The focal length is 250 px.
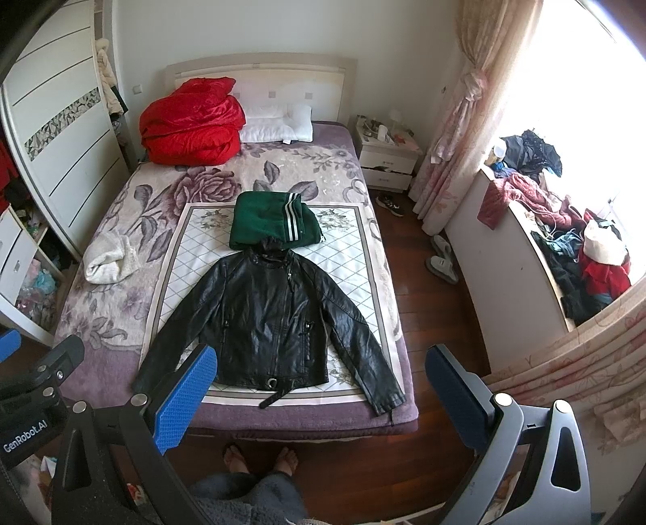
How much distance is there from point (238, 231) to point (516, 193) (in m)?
1.401

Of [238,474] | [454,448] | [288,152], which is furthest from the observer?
[288,152]

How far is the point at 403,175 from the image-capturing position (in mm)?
1758

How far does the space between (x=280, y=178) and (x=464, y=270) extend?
126.0 cm

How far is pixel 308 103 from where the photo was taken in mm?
1464

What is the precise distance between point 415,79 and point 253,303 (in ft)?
6.256

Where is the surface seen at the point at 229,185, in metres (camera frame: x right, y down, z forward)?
(-0.451, -0.436, 1.111)

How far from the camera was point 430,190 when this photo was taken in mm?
1554

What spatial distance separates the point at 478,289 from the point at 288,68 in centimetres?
188.6

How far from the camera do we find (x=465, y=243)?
143.7 cm

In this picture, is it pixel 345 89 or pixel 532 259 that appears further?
pixel 345 89

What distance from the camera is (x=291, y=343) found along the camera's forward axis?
719 millimetres

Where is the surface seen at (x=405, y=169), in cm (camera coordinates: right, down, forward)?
(64.3, -80.2, 171.2)

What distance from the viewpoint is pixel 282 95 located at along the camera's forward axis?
1389mm

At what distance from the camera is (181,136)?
98.7 centimetres

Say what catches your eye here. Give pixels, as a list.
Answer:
- cluttered windowsill (565, 250)

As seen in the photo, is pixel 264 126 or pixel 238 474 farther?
pixel 264 126

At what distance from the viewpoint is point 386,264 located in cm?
94.4
